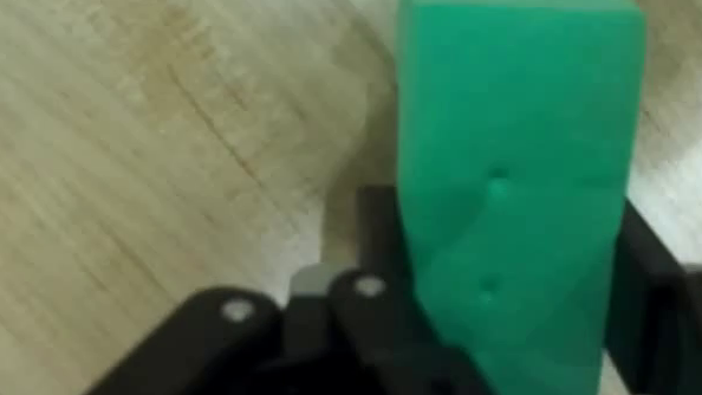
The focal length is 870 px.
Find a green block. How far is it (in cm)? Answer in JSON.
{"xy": [522, 46], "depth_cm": 13.6}
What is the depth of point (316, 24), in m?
0.186
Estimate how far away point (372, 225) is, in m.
0.148
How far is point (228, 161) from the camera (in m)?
0.197
